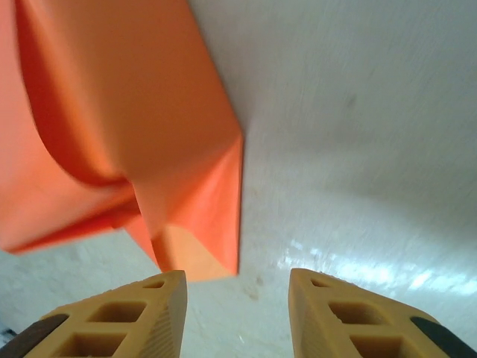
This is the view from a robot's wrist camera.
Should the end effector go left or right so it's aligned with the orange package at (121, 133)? left
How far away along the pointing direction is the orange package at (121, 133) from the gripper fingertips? 0.022 metres
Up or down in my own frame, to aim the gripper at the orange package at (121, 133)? up
